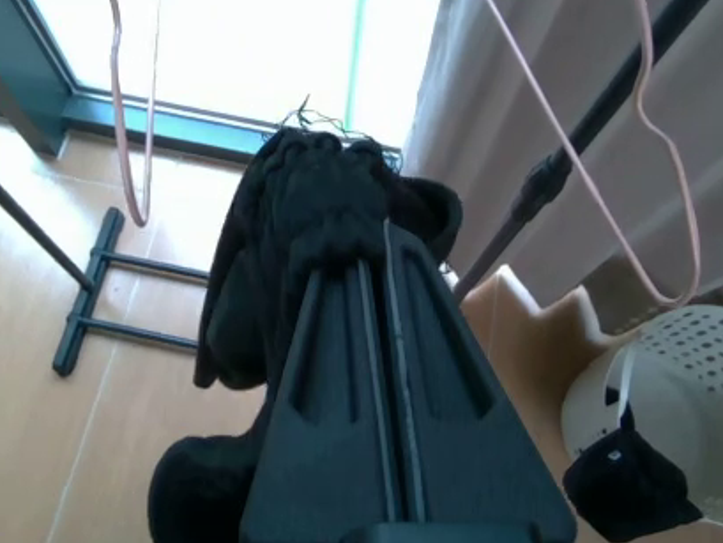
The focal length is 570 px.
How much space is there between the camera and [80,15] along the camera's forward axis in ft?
3.521

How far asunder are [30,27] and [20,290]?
1.763 ft

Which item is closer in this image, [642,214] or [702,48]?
[702,48]

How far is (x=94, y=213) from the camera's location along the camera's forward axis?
1.209 meters

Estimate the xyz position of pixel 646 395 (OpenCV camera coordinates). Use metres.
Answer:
(0.591, 0.258, 1.221)

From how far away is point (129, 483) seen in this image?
3.513ft

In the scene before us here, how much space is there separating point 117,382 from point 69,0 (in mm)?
747

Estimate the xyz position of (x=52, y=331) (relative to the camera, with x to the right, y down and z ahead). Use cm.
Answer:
(-64.0, 12.4, 114.0)

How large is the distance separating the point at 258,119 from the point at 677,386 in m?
1.065

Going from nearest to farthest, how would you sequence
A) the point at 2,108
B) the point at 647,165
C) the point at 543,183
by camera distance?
the point at 543,183 → the point at 647,165 → the point at 2,108

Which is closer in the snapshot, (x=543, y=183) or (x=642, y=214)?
(x=543, y=183)

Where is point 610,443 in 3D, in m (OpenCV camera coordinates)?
(0.397, 0.274, 0.934)

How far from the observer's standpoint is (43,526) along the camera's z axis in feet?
3.400

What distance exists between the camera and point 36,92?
45.73 inches

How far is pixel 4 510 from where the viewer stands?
1.037 meters

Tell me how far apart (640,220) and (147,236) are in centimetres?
94.6

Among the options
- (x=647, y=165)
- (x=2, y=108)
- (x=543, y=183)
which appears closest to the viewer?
(x=543, y=183)

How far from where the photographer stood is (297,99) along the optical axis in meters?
1.231

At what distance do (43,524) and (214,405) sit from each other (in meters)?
0.383

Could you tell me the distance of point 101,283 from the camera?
3.830ft

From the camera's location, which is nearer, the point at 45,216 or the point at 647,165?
the point at 647,165

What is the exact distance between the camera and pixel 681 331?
3.594 ft

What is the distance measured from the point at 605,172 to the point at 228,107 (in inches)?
32.00
